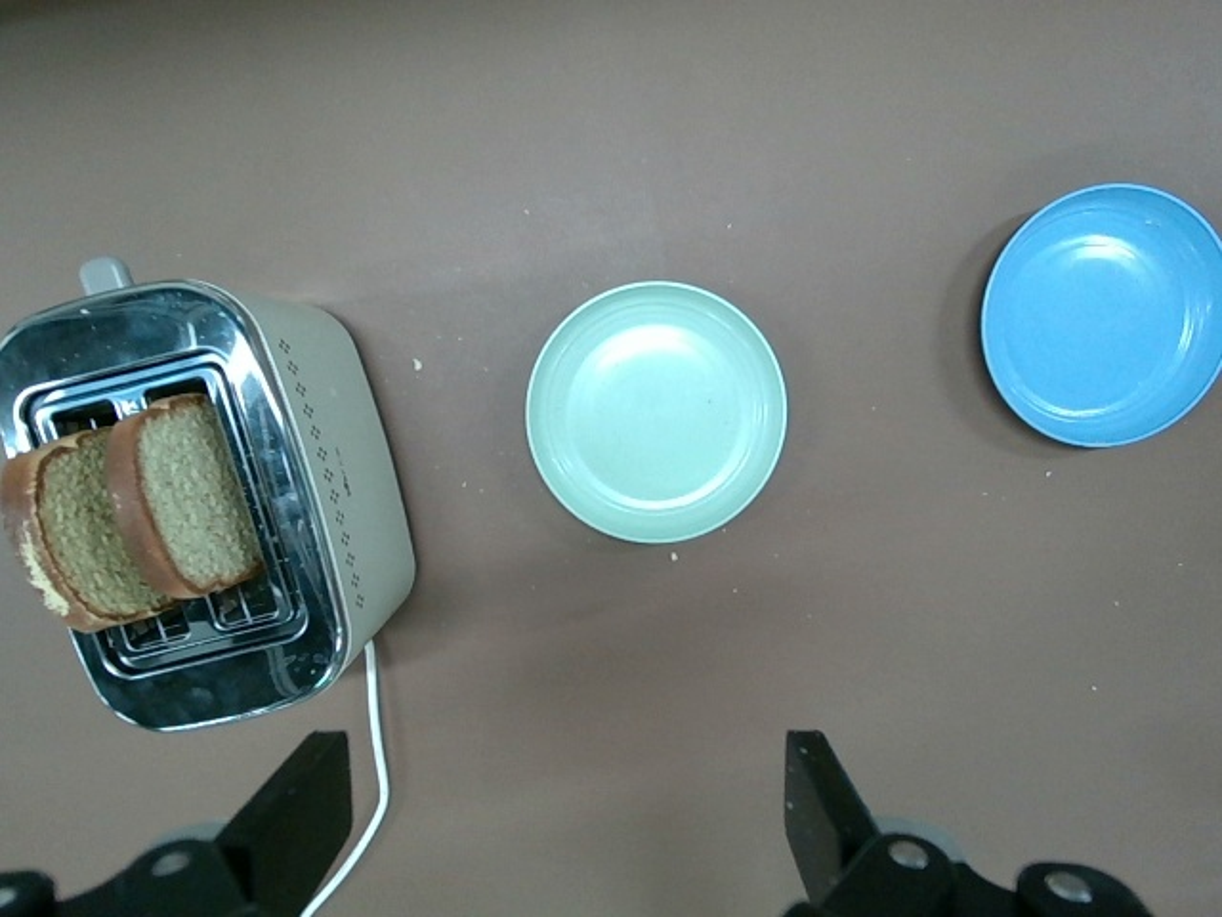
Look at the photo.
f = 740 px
Prompt: How long is the gripped bread slice seen at (184, 520) from one end to the other, in inches? Roughly is fine. Digits only.
Response: 4

Prompt: Ignore everything else; how wide is the mint-green plate seen at (655, 396), in inches? Roughly is fine. Digits only.
Response: 8

Prompt: what is distance between the mint-green plate seen at (655, 396) and the gripped bread slice seen at (184, 520)
(in inches) Roughly is fine. Digits only.
Response: 13

Prompt: Tell me which of the blue plate seen at (1100, 333) and the gripped bread slice seen at (184, 520) is more distant from the lens.
Response: blue plate

